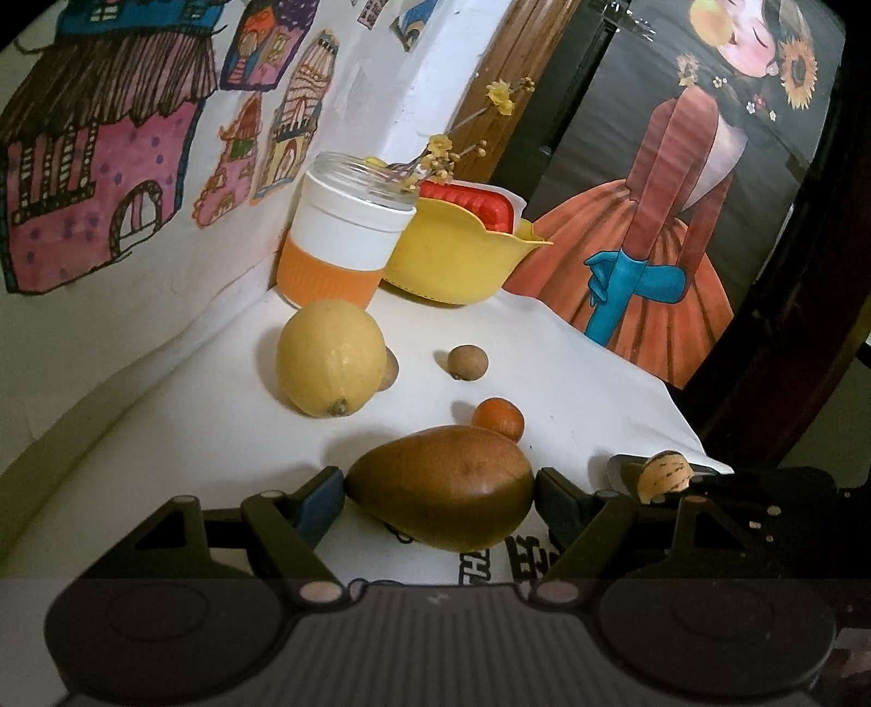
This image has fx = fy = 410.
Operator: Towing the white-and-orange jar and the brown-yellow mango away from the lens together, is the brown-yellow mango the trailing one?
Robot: Yes
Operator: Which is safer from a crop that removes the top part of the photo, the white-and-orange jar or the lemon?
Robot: The lemon
